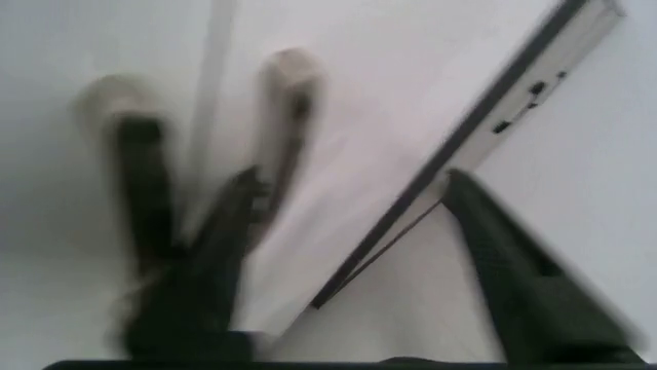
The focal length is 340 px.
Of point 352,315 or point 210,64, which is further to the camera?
point 352,315

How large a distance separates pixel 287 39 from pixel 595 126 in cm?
127.7

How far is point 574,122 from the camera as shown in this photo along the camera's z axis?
1079 millimetres

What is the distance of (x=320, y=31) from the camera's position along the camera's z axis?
0.151 m

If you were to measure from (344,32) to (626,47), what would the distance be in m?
1.227

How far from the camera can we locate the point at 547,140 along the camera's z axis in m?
1.142

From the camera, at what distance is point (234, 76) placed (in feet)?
0.420

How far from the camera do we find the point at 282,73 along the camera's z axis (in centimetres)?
14.6

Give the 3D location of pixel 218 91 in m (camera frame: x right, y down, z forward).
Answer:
(-0.040, -0.037, 0.126)

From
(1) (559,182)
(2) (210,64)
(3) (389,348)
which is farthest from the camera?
(1) (559,182)

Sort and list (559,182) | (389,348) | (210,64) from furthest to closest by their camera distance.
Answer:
1. (559,182)
2. (389,348)
3. (210,64)

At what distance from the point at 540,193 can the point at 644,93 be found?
1.351 ft

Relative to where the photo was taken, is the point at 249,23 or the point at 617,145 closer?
the point at 249,23

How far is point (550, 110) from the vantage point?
3.650 ft

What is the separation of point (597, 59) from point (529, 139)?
0.301 metres

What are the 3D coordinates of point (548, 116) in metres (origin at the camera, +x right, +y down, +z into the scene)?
(0.770, -0.246, 1.121)

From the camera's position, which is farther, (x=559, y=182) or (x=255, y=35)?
(x=559, y=182)

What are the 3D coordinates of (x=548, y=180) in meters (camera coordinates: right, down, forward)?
(0.801, -0.030, 1.167)

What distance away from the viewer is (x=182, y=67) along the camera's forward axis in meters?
0.109

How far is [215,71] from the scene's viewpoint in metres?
0.120

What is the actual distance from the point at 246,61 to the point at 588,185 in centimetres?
132.9

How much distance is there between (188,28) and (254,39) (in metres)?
0.029

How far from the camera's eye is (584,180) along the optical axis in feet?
3.593
